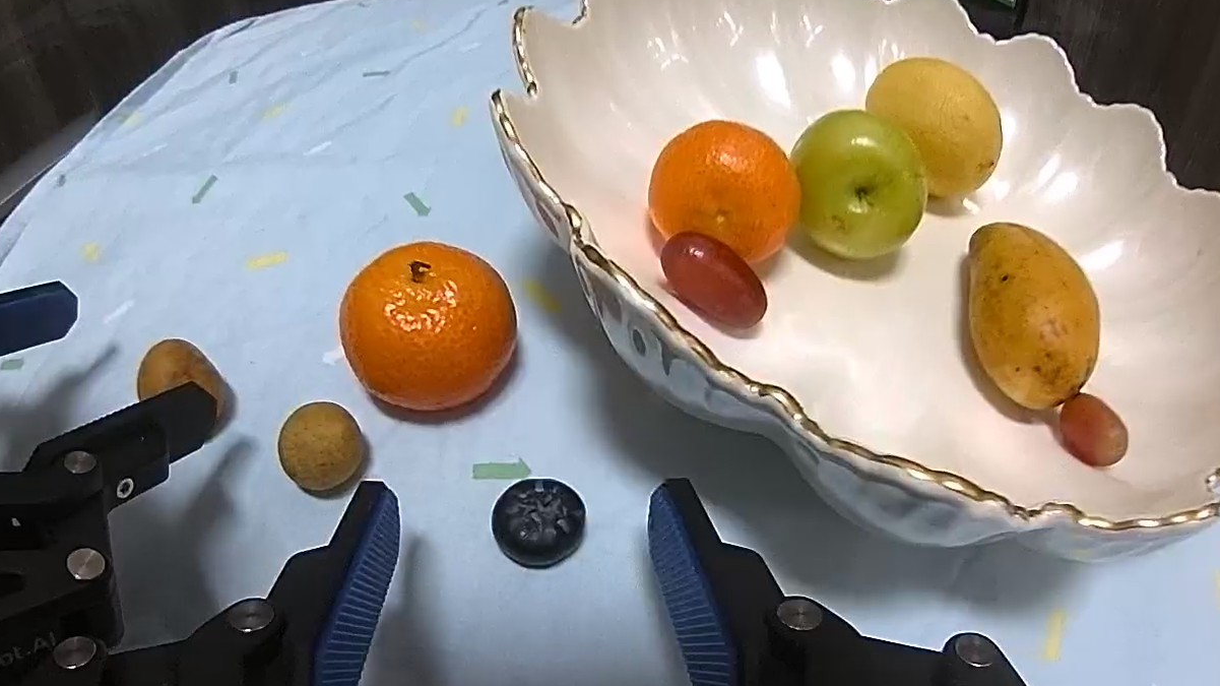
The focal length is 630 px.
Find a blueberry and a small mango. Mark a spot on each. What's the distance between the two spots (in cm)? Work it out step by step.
Blueberry: pixel (536, 522), depth ~ 13.6 cm
Small mango: pixel (1032, 314), depth ~ 13.1 cm
Gap in the image plane ~ 14.5 cm
Depth gap = 13.6 - 13.1 = 0.5 cm
Distance = sqrt(gap in the image plane**2 + depth gap**2) = sqrt(14.5**2 + 0.5**2) = 14.5 cm
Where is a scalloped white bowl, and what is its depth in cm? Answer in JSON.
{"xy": [717, 38], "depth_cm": 24.1}
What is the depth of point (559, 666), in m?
0.12
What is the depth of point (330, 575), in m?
0.09
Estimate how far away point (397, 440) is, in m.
0.16
